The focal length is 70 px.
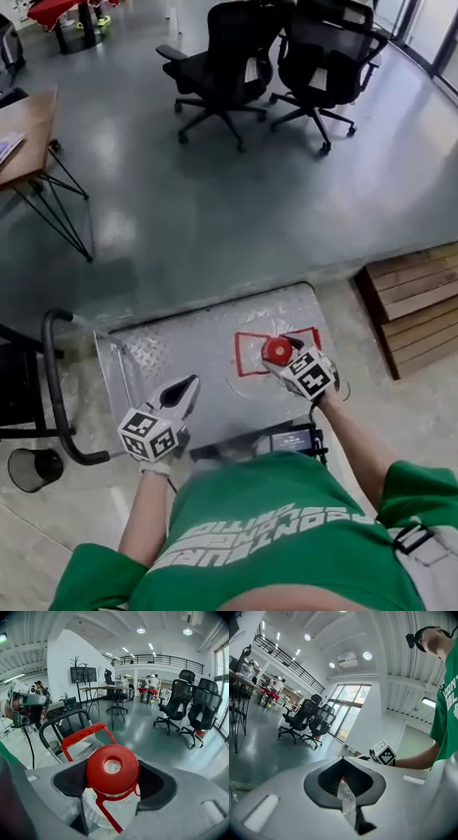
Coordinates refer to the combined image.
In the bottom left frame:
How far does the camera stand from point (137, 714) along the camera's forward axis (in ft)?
6.52

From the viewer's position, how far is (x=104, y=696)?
3671 millimetres

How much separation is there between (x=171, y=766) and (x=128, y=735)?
2.618 ft

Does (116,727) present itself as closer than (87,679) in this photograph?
Yes

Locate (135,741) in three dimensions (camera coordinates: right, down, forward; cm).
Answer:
(33.4, 25.6, 102.5)

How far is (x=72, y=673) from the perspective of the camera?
2.05m

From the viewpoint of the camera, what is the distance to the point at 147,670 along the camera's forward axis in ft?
13.42

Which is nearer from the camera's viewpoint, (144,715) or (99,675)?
(144,715)

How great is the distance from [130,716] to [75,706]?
1.38 metres

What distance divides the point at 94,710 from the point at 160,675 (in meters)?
5.92

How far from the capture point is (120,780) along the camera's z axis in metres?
0.06

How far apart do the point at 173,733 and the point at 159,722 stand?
0.40m

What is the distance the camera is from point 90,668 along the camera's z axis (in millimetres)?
2459

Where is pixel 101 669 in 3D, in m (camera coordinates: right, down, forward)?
(-0.689, -3.092, 3.092)

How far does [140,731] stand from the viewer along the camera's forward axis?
1.25 metres

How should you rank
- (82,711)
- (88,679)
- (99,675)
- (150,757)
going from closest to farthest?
(82,711) < (150,757) < (88,679) < (99,675)

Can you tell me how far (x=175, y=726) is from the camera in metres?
1.24
